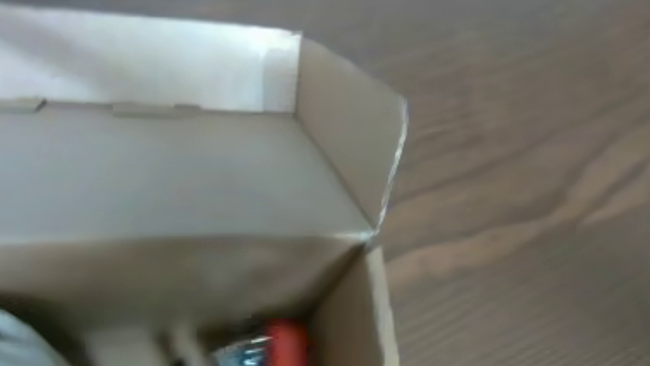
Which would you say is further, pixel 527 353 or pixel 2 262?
pixel 527 353

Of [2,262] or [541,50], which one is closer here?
[2,262]

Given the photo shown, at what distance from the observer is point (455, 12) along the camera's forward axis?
0.39 meters

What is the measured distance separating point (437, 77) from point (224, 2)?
0.14 meters

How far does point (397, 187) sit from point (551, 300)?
108mm

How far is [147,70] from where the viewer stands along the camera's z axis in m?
0.26

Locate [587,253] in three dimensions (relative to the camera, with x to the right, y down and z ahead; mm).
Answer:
(161, 43, 326)

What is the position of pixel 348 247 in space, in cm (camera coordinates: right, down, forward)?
(0.7, 2.0, 17.1)

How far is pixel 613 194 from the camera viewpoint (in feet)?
1.16

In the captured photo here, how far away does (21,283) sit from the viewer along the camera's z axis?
0.16 meters

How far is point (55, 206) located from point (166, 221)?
31 mm

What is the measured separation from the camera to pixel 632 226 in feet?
1.14

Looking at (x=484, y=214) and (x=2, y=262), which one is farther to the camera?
(x=484, y=214)

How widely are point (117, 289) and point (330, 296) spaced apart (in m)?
0.07

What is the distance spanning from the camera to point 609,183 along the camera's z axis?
1.174 feet

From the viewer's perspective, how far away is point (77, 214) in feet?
0.51

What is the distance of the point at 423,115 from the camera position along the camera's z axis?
1.109 ft
